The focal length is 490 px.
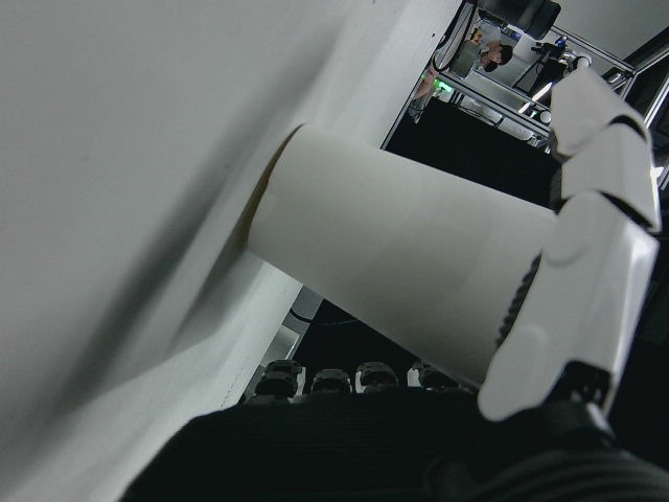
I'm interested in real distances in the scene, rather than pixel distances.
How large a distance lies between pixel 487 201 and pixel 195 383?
0.557ft

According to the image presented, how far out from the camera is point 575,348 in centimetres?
7.6

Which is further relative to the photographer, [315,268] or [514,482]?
[315,268]

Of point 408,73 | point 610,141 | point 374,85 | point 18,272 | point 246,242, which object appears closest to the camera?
point 18,272

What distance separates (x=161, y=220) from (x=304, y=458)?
57 millimetres

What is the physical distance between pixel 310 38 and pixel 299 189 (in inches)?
1.81

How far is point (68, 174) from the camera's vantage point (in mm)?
68

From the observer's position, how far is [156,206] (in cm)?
9.8

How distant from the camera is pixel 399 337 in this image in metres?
0.149

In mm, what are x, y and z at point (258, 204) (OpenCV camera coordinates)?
(-27, -18, 172)

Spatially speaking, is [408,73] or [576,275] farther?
[408,73]

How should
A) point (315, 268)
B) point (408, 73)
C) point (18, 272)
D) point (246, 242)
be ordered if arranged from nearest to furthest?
point (18, 272)
point (315, 268)
point (246, 242)
point (408, 73)

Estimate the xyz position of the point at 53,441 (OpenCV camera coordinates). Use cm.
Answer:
(-6.6, 4.4, 11.3)

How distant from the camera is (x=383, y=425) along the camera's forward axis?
0.090 meters

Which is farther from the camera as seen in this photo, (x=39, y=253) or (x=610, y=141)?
(x=610, y=141)

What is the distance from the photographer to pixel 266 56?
0.110 meters

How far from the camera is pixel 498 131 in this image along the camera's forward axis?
2.223ft

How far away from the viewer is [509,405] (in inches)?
3.15

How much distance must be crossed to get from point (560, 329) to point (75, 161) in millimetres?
79

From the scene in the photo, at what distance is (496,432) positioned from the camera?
0.258 ft

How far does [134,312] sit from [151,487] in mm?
45

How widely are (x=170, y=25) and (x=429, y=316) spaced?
0.096 metres

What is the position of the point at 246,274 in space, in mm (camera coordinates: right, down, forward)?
(-40, 9, 217)
